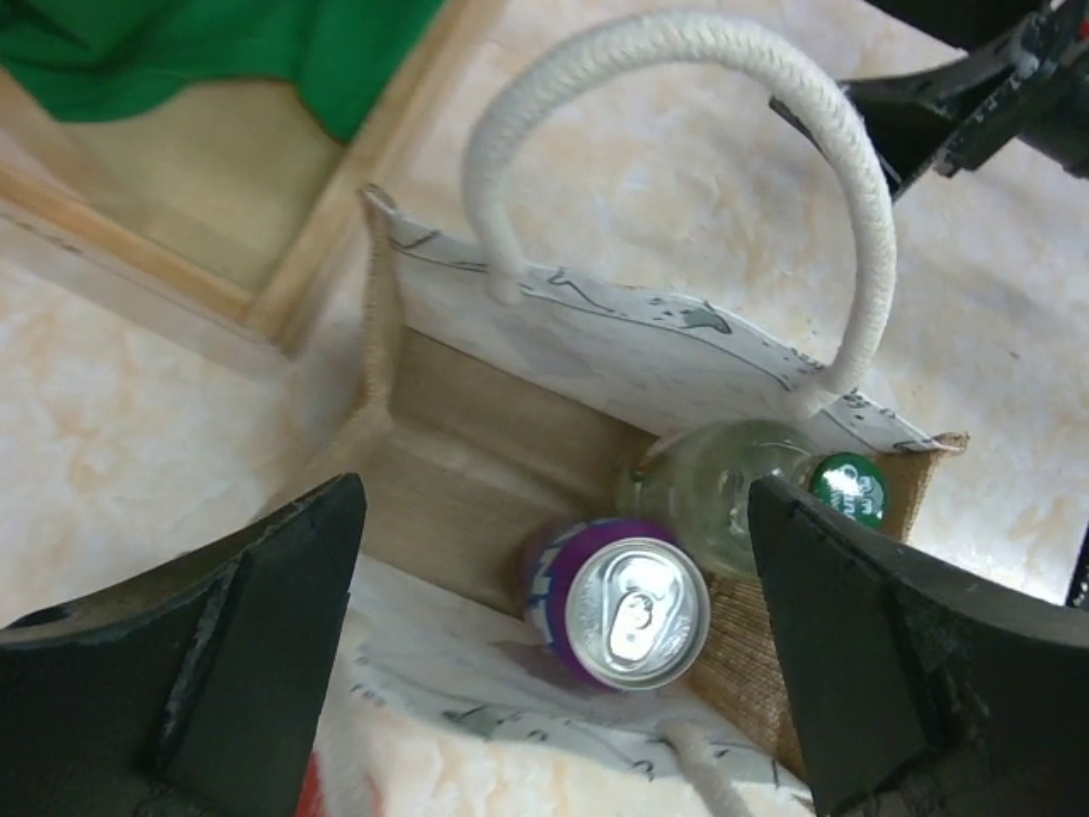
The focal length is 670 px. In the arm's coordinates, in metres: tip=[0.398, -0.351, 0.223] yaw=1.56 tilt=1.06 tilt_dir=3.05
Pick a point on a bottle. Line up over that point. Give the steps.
Bottle: at (689, 484)
Where the gripper would land: (511, 516)
Error right in the image ≈ 0.064 m
Error up in the image ≈ 0.011 m
Image right, in the arm's axes = (cos(yaw), sin(yaw)) = (cos(1.56), sin(1.56)) = (0.011, 1.000)
Image up, in the arm's axes = (-sin(yaw), cos(yaw)) = (-1.000, 0.011)
Move = error right × image right + error up × image up = 0.064 × (0.011, 1.000) + 0.011 × (-1.000, 0.011) = (-0.010, 0.064) m
Goal = tip + move = (0.398, -0.351) + (-0.010, 0.064) = (0.388, -0.287) m
Length of the move = √((-0.010)² + 0.064²) = 0.065 m
Lined up before moving (within 0.02 m)? 0.065 ≥ 0.02, so no
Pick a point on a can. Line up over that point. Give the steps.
Can: at (618, 603)
Where the gripper would land: (511, 516)
Error right in the image ≈ 0.032 m
Error up in the image ≈ -0.034 m
Image right, in the arm's axes = (cos(yaw), sin(yaw)) = (cos(1.56), sin(1.56)) = (0.011, 1.000)
Image up, in the arm's axes = (-sin(yaw), cos(yaw)) = (-1.000, 0.011)
Move = error right × image right + error up × image up = 0.032 × (0.011, 1.000) + (-0.034) × (-1.000, 0.011) = (0.034, 0.032) m
Goal = tip + move = (0.398, -0.351) + (0.034, 0.032) = (0.432, -0.319) m
Length of the move = √(0.034² + 0.032²) = 0.047 m
Lined up before moving (within 0.02 m)? 0.047 ≥ 0.02, so no
